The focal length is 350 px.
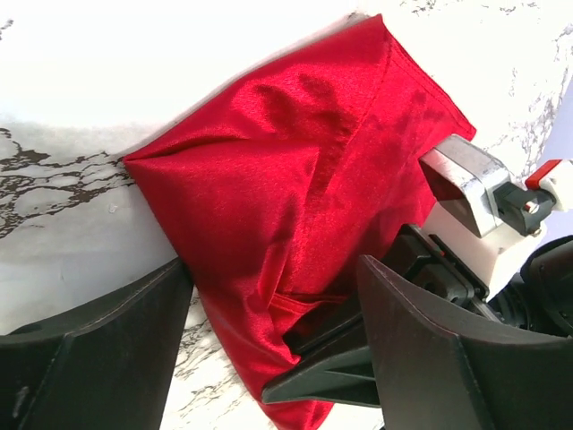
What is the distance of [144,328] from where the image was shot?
0.328 feet

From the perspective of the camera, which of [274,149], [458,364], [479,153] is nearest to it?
[458,364]

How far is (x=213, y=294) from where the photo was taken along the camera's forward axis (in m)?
0.153

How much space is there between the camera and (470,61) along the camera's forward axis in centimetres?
25.9

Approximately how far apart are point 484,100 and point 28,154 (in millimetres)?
327

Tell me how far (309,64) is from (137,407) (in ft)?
0.443

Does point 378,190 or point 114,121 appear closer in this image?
point 114,121

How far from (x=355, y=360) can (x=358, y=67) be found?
0.154 m

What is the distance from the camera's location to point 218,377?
0.641 feet

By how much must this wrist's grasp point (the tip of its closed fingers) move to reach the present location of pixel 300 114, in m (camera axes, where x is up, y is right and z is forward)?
(0.065, 0.011, 0.005)

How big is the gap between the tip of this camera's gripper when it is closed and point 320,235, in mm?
59

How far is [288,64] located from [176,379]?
15.7 cm

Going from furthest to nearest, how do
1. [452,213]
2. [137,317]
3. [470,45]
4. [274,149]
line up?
1. [470,45]
2. [452,213]
3. [274,149]
4. [137,317]

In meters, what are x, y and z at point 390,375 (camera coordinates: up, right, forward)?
(-0.046, 0.030, 0.103)

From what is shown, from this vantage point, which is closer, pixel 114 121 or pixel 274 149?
pixel 114 121

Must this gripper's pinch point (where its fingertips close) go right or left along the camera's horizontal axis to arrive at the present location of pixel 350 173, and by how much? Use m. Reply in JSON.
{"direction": "right", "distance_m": 0.041}

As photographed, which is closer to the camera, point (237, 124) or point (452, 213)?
point (237, 124)

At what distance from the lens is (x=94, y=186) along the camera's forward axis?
11.6 cm

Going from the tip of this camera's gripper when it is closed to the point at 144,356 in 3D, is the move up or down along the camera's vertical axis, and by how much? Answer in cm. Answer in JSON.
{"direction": "down", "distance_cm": 2.1}

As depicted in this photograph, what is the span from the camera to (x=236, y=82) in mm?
135

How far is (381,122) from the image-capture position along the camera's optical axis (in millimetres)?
202

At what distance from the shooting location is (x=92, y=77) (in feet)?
0.344

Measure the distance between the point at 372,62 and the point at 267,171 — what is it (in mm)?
75

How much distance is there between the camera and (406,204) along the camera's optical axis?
26.3 centimetres

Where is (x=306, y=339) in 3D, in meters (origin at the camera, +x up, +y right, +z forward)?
(-0.071, 0.010, 0.206)

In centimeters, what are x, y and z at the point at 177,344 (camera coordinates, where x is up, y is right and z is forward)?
(-4.6, -4.1, 12.9)

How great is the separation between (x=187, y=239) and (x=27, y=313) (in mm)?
58
